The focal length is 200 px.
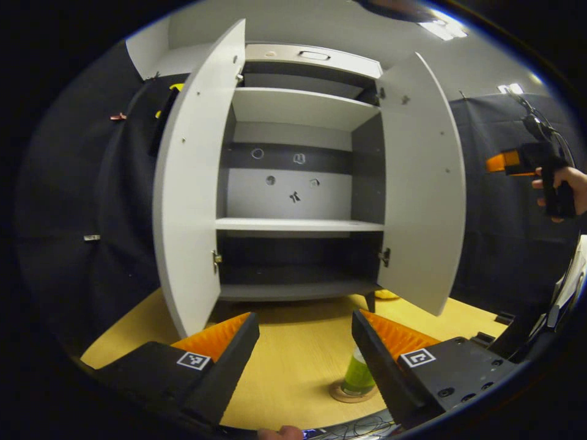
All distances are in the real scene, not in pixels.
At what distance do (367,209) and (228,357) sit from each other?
0.649 m

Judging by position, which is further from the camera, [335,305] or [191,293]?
[335,305]

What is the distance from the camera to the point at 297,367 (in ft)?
1.033

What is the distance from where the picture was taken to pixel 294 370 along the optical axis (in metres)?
0.305

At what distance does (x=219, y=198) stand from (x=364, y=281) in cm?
53.9

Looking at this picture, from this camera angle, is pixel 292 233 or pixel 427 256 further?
pixel 292 233

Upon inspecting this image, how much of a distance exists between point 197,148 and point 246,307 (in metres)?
0.558

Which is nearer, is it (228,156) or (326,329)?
(326,329)

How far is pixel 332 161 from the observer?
760 millimetres

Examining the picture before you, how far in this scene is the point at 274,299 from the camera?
460 mm

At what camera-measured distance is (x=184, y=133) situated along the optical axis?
0.705ft

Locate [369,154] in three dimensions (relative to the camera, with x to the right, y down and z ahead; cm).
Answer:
(26.6, -26.6, 61.8)

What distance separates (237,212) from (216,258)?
32.5cm

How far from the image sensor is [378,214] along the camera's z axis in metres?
0.572

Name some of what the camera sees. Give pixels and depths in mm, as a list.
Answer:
- tabletop (291, 366): 316 mm
- grey cabinet (298, 201): 757 mm

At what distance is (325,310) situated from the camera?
0.583 meters

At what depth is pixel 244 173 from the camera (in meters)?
0.716

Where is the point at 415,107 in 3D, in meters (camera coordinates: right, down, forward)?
(0.306, -0.330, 0.348)
